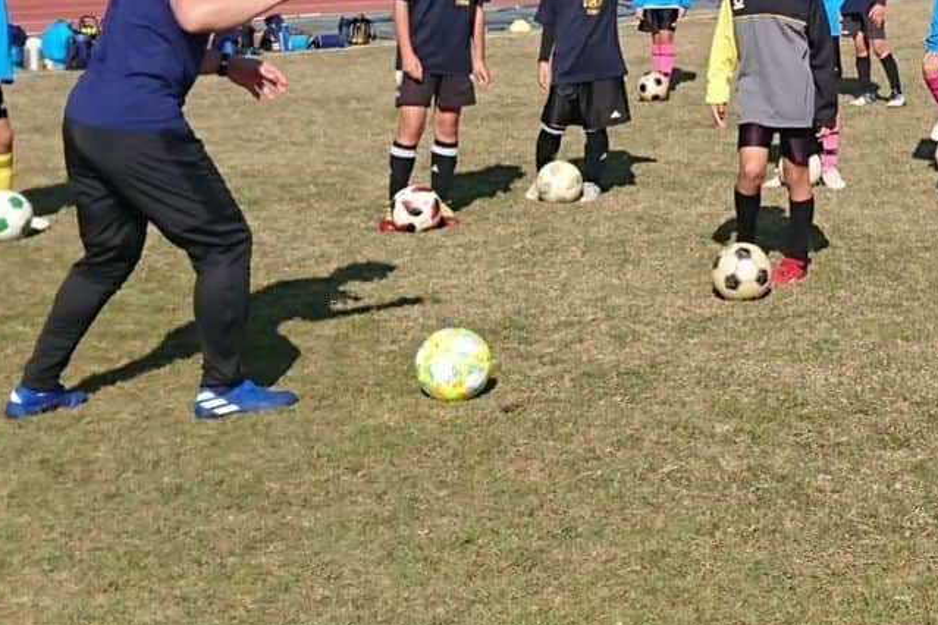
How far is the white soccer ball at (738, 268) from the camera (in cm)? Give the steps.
Edges: (711, 271), (772, 271)
Physical size ≈ 30.2 cm
Size in pixels = 772 - 711 = 61 px
Focal length ≈ 1490 px
Distance = focal length * physical size / size in pixels = 1490 * 30.2 / 61 = 737.7 cm
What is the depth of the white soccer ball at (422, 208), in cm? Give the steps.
Edges: (391, 214), (453, 214)
Physical size ≈ 37.5 cm
Size in pixels = 453 - 391 = 62 px
Distance = focal length * physical size / size in pixels = 1490 * 37.5 / 62 = 901.2 cm
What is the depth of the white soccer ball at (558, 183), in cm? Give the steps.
Edges: (534, 181), (583, 181)
Physical size ≈ 32.4 cm
Size in pixels = 583 - 534 = 49 px
Distance = focal length * physical size / size in pixels = 1490 * 32.4 / 49 = 985.2 cm
